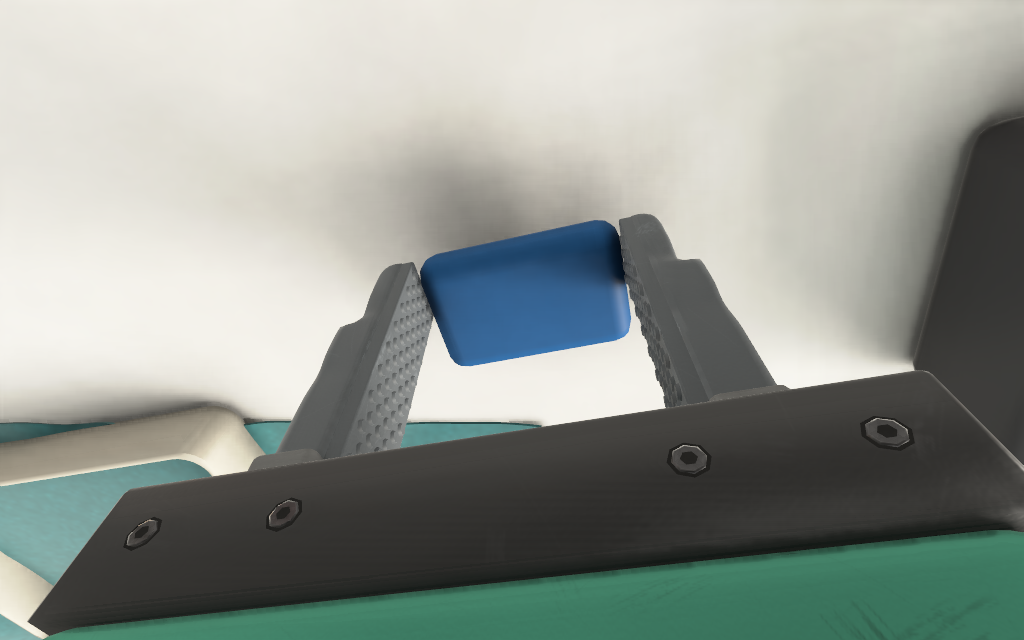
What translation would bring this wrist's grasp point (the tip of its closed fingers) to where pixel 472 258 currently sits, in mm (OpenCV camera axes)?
(-14, -3, -6)

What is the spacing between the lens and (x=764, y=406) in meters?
0.062

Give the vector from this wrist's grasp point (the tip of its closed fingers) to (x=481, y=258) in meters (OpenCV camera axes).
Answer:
(-0.011, -0.003, -0.006)

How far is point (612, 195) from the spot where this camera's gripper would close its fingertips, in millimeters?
42

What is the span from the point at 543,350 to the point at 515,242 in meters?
0.036

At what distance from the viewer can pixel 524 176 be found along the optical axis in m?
0.164

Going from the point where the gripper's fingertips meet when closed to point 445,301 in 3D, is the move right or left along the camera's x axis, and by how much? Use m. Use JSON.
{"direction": "left", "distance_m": 0.022}

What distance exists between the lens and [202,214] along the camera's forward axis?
6.81 inches

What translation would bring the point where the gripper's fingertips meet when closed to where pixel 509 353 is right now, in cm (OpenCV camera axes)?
(-0.3, 2.6, 1.0)

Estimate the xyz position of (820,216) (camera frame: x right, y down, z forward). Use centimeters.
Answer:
(10.2, -3.4, 17.0)

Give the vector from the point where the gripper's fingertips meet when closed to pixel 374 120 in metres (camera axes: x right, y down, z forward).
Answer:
(-0.044, -0.045, 0.003)

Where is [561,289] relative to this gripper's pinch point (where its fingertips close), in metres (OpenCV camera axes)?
(0.012, 0.006, -0.004)

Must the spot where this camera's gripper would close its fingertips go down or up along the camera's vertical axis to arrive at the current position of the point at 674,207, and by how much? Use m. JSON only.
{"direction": "up", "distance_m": 0.022}

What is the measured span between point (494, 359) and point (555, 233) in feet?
0.150

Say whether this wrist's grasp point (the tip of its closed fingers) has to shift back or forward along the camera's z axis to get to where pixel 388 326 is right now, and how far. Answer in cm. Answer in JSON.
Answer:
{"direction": "back", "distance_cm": 2.9}

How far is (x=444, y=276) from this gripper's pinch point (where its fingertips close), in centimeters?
2.3

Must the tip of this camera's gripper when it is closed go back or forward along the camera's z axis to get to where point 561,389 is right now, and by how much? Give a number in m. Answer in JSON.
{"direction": "forward", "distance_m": 0.064}

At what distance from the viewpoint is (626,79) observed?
0.147 m

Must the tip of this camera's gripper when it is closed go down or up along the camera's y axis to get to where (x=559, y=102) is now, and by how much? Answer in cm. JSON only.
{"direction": "up", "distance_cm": 4.9}

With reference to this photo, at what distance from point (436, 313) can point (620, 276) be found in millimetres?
56
